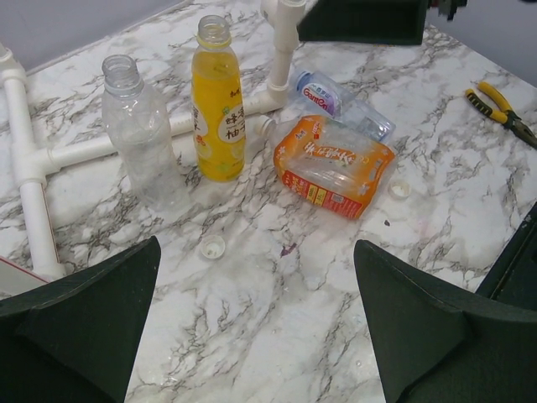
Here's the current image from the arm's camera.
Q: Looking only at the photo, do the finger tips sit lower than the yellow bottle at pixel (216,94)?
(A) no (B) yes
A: B
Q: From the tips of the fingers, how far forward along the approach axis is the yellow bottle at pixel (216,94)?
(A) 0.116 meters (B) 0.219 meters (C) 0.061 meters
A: B
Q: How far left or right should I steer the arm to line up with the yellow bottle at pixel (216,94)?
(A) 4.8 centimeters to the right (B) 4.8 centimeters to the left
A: B
